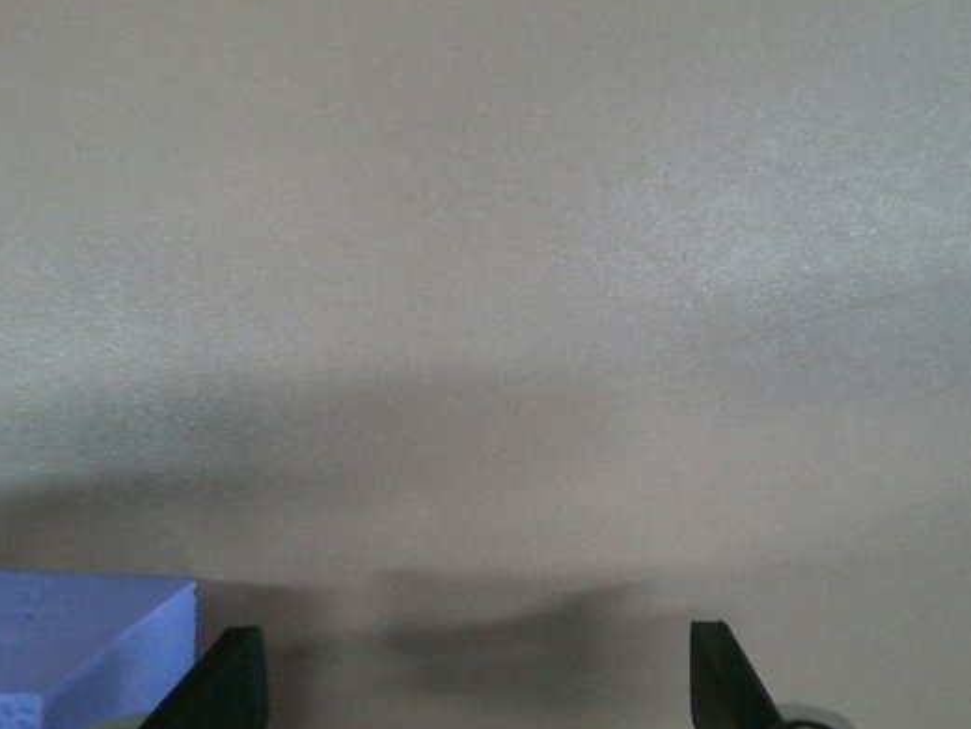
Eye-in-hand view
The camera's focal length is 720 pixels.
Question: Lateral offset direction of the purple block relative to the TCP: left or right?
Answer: left

